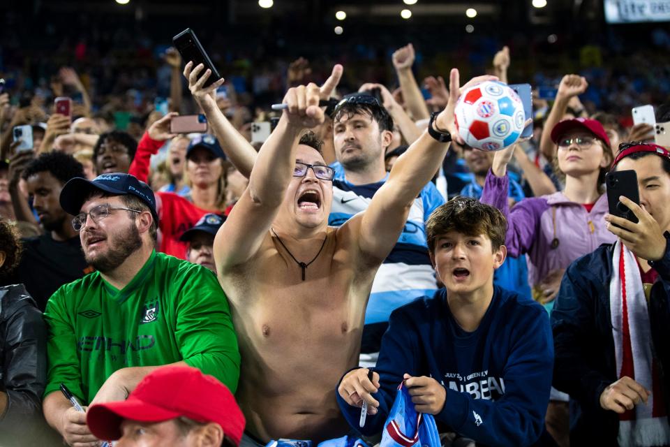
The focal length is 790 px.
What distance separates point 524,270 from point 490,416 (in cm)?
199

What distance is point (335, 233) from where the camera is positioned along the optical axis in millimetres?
3631

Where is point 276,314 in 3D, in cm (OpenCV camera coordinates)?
(-25, 39, 339)

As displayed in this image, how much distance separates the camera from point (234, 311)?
11.4 feet

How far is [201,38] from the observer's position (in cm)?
2192

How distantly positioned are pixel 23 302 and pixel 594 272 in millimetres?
2628

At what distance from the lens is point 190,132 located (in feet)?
17.5

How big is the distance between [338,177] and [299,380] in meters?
1.58

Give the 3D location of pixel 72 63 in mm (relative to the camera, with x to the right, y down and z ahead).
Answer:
(-6202, -3791, 18594)

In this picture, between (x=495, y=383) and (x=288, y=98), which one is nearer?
(x=288, y=98)

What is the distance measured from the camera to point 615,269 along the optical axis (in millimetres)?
3629

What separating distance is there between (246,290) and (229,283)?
80 mm

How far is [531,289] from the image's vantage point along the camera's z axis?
16.0ft

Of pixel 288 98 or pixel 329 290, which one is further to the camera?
pixel 329 290

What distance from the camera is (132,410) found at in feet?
7.11

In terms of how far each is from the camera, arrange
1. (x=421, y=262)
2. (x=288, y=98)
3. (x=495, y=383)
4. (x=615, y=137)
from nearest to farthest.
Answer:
(x=288, y=98)
(x=495, y=383)
(x=421, y=262)
(x=615, y=137)

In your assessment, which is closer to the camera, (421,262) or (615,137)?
(421,262)

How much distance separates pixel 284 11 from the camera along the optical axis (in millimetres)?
24281

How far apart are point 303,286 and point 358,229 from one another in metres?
0.35

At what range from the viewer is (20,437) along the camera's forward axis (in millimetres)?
3242

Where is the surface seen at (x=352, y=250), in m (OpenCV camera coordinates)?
(0.08, 0.12, 3.49)

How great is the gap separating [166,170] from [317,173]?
13.3 ft

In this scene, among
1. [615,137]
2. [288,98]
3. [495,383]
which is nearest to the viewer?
[288,98]
